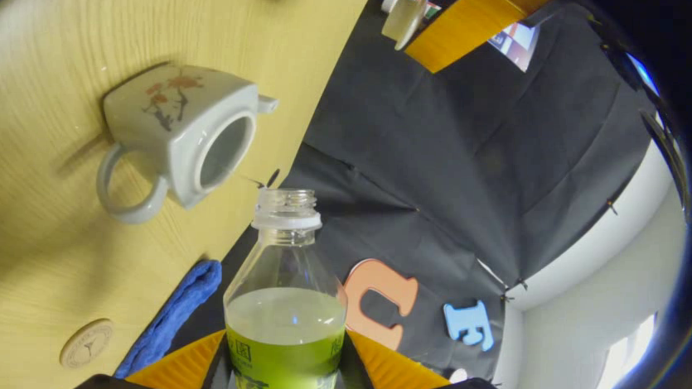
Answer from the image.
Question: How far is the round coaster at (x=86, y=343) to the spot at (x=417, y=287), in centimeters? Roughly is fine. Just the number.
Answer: 89

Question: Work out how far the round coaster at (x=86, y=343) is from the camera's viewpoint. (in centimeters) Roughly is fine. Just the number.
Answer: 15

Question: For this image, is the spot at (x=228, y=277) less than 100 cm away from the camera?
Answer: yes

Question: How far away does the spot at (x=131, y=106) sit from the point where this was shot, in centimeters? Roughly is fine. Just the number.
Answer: 12

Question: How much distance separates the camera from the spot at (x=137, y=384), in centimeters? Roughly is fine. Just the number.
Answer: 4

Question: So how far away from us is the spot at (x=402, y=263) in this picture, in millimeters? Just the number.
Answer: 845

